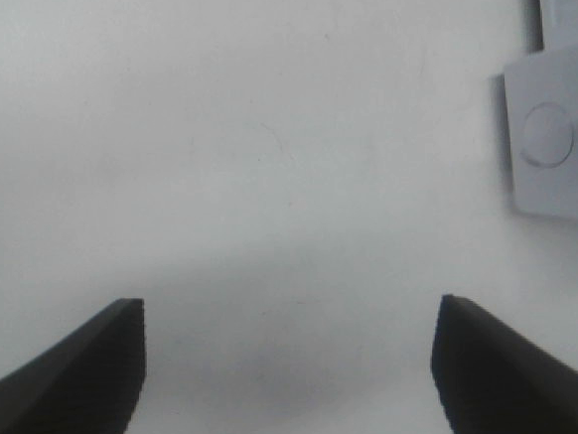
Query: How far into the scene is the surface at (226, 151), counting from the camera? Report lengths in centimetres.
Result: 27.6 centimetres.
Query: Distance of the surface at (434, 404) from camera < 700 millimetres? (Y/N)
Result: Y.
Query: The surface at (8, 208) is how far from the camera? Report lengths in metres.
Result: 0.240 metres.
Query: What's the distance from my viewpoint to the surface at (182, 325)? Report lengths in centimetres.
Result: 27.8 centimetres.
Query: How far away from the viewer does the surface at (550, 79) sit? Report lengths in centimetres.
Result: 28.6 centimetres.
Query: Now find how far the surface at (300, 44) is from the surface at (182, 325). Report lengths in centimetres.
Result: 17.3 centimetres.
